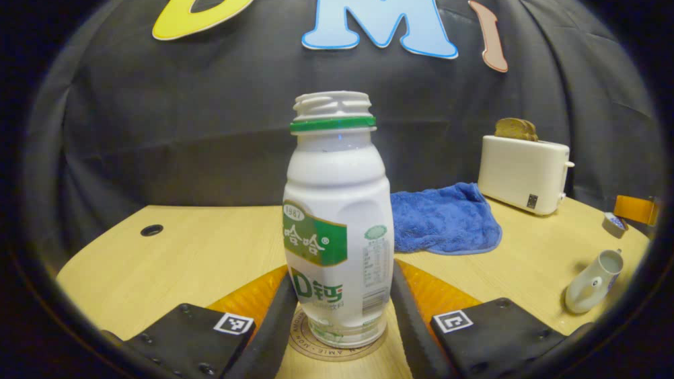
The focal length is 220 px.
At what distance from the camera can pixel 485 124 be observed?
0.45 m

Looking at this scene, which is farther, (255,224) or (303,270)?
(255,224)

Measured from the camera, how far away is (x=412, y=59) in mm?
371

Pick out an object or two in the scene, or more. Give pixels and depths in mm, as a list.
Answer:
- wooden table [190, 249]: 290 mm

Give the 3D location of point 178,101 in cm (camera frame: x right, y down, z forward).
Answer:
(-35.2, -21.1, 34.0)

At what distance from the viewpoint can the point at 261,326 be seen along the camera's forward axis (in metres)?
0.07

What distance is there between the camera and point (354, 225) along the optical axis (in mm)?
85

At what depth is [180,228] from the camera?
14.09 inches

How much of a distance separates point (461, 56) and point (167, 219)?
852 mm

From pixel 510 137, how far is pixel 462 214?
0.26m

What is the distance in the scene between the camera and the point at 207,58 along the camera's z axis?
31.8 cm

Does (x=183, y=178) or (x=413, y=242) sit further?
(x=183, y=178)

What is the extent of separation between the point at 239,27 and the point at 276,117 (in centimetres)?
26.4

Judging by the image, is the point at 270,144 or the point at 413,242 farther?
the point at 270,144

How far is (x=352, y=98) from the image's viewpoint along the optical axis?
82mm

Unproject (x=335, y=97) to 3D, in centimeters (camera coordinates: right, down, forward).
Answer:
(0.0, -4.2, 8.0)

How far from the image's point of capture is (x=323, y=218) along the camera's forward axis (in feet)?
0.27

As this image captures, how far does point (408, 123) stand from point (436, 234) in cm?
27.2
